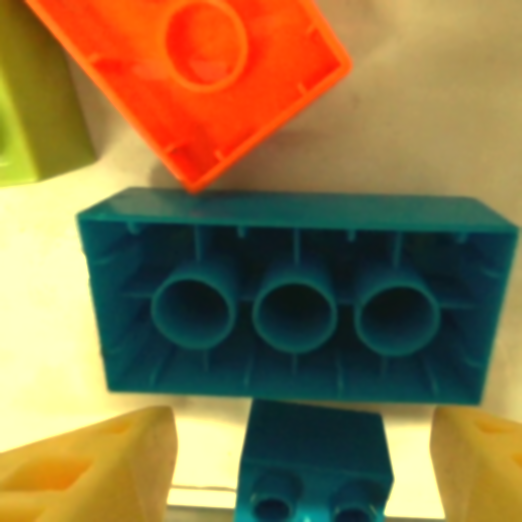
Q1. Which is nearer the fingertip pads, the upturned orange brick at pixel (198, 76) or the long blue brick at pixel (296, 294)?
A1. the long blue brick

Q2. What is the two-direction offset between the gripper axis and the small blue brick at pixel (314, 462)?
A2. right 0.002 m / down 0.001 m

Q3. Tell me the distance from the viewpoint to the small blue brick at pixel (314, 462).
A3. 0.086 m

